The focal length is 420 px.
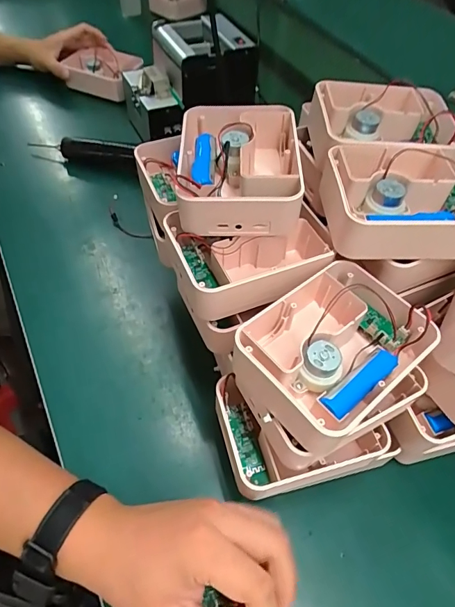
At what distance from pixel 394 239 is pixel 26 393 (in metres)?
0.990

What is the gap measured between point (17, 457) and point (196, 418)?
16.9cm

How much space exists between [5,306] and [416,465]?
652 mm

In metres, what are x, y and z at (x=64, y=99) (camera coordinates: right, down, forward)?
(-0.317, -0.397, 0.818)

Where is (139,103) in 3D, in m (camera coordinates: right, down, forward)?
(-0.137, -0.310, 0.652)

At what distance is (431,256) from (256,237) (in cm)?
13.9

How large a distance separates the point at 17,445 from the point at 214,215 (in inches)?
9.64

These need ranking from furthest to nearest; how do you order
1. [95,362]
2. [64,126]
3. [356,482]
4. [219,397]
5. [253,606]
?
[64,126] > [95,362] > [356,482] > [219,397] > [253,606]

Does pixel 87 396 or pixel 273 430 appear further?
pixel 87 396

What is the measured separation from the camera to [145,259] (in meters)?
0.551

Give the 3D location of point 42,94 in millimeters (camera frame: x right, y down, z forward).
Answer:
(-354, -399, 806)

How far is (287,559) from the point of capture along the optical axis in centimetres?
29.3

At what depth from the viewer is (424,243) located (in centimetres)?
32.3

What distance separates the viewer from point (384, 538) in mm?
375

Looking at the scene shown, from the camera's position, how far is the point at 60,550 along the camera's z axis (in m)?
0.294

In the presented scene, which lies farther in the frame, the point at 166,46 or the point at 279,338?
the point at 166,46

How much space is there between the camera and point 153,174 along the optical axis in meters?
0.416

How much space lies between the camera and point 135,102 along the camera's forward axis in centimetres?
66.3

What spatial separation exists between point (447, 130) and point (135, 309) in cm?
37.3

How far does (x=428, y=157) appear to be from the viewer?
366mm

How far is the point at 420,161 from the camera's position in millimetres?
368

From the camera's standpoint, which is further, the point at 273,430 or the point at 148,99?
the point at 148,99

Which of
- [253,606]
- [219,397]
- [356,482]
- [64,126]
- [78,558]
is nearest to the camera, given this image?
[253,606]
